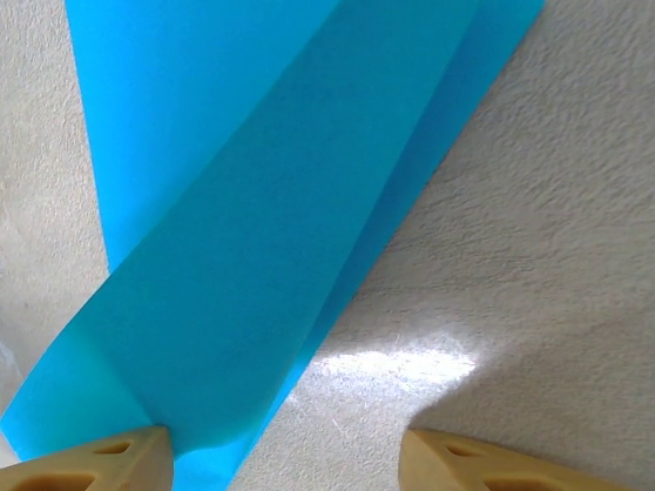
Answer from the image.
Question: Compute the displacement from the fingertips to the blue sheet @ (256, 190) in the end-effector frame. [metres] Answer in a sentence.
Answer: The blue sheet is 0.006 m to the left, 0.051 m up and 0.008 m forward.

